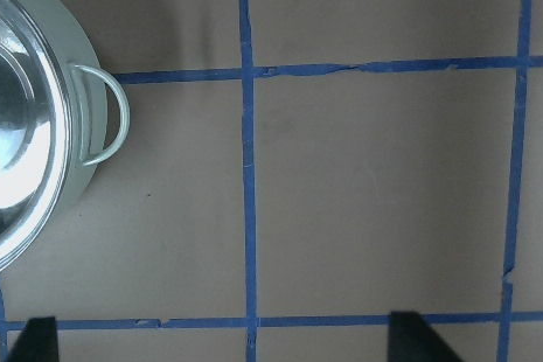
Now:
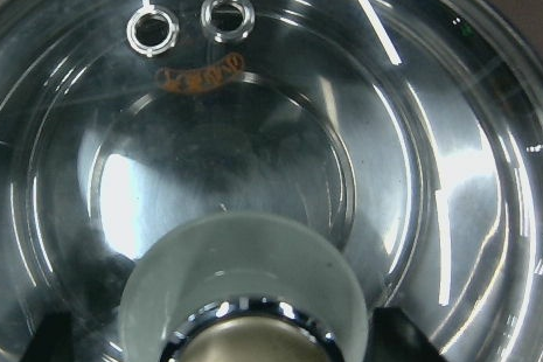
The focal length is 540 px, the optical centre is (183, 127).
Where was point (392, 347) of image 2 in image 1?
on the gripper
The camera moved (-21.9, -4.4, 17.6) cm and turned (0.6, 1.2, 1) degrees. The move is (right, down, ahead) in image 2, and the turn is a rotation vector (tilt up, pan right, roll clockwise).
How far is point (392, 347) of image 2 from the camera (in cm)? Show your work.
Same point in image 1: it moves with the camera, so can't triangulate
Depth: about 12.4 cm
